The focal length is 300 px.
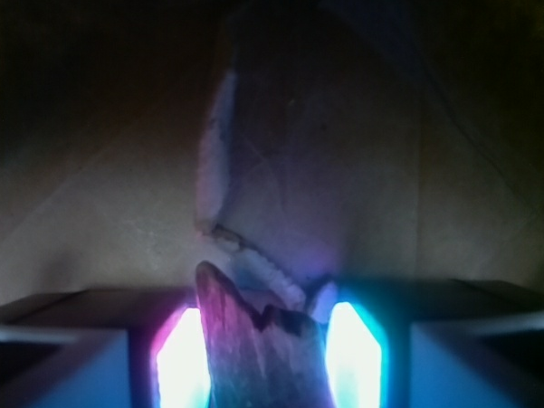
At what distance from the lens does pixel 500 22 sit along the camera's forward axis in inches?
2.68

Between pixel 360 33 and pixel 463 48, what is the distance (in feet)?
0.081

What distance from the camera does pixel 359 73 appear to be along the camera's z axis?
0.228ft

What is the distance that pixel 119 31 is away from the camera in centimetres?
6.6

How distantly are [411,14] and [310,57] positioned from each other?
2.6 centimetres

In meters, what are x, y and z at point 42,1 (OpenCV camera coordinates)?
(-0.056, -0.050, 0.063)

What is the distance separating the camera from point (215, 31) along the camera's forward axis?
0.068m

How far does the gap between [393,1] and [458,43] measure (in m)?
0.018

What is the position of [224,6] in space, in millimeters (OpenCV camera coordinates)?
(-11, -46, 67)

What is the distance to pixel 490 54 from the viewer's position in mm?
68

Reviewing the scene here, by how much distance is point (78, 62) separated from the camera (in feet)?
0.213

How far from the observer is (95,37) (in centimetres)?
6.5

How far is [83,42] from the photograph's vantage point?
0.213ft

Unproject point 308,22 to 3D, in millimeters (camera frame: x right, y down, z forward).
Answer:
(9, -43, 69)

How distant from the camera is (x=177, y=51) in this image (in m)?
0.068

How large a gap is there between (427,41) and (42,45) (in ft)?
0.300
